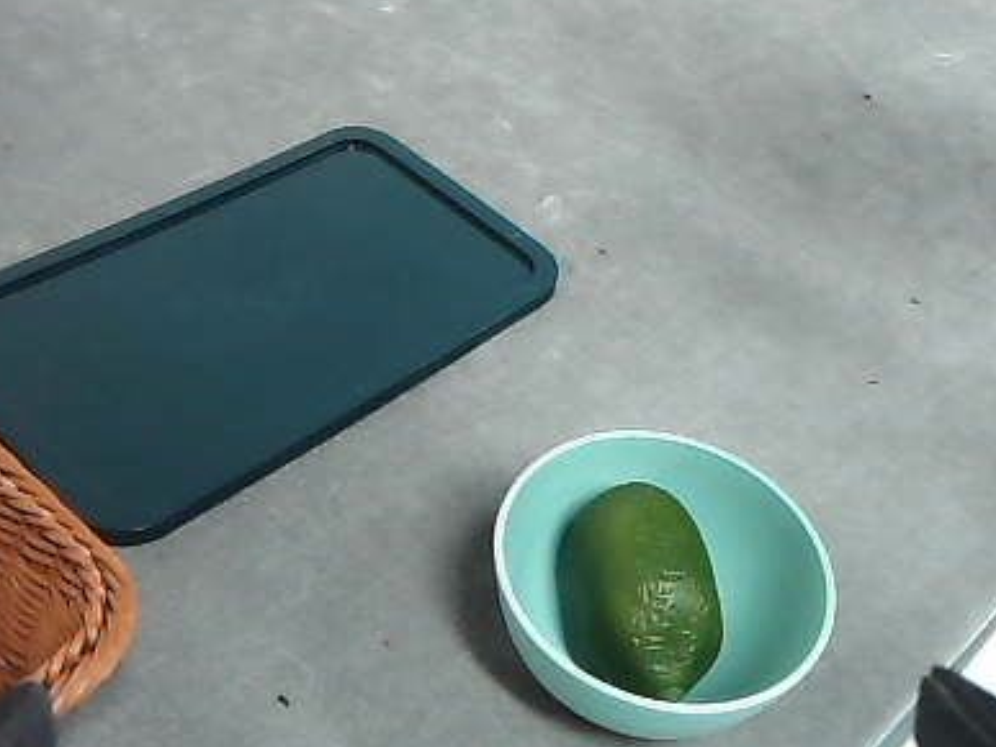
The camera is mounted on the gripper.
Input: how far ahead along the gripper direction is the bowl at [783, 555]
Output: 11.3 in
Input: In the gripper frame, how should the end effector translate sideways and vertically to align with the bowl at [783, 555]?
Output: right 4.3 in, then down 5.0 in
